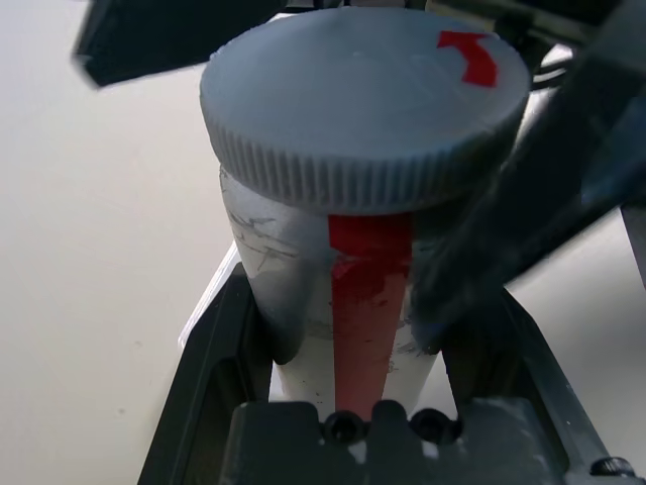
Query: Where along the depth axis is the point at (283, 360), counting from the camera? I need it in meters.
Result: 0.10m
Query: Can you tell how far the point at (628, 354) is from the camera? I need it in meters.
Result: 0.24m
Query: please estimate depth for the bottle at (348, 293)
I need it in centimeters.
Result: 7cm
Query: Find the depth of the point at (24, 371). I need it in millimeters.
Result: 222mm
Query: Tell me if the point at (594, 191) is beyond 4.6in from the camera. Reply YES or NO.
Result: NO
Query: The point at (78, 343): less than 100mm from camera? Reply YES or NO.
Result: NO
